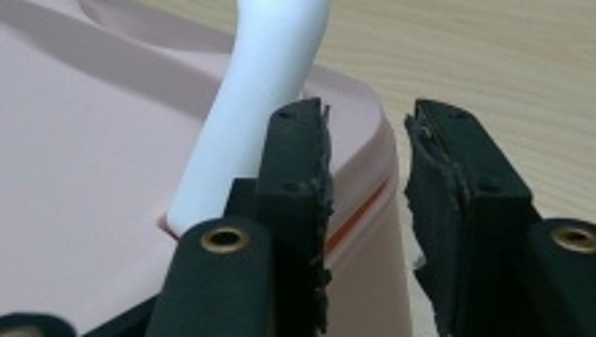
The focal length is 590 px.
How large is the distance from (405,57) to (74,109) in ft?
0.90

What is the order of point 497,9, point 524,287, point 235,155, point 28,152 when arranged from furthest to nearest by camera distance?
point 497,9, point 28,152, point 235,155, point 524,287

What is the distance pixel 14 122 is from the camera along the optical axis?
0.21 m

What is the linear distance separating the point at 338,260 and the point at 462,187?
10.1cm

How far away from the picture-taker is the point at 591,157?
328 mm

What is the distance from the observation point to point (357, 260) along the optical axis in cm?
18.6

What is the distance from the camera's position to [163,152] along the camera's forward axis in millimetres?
182

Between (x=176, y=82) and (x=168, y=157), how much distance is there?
39mm

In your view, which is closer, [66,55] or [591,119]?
[66,55]

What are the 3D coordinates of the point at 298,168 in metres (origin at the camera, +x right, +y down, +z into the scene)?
(0.000, 0.000, 0.079)

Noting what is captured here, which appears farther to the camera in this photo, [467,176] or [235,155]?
[235,155]

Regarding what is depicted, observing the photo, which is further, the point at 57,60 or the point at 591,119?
the point at 591,119

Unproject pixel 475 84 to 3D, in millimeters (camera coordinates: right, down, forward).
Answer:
(120, -57, 388)

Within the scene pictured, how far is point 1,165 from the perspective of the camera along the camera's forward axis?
192mm

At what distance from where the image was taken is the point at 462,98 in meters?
0.38

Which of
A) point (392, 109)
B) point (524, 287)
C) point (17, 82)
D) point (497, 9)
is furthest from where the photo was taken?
point (497, 9)

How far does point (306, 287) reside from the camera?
3.07 inches

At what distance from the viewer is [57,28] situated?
0.25m

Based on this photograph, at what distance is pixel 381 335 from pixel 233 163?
0.14m

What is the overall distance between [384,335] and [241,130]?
0.465ft

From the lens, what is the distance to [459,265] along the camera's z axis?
0.08 meters

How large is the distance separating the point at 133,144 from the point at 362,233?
7.7 cm

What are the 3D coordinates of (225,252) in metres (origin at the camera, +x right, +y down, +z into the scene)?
(-0.008, 0.009, 0.068)
